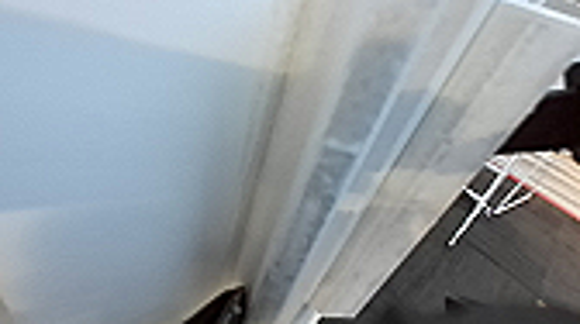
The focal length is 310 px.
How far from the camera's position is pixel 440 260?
4.918ft

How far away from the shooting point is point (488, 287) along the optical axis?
1428 millimetres
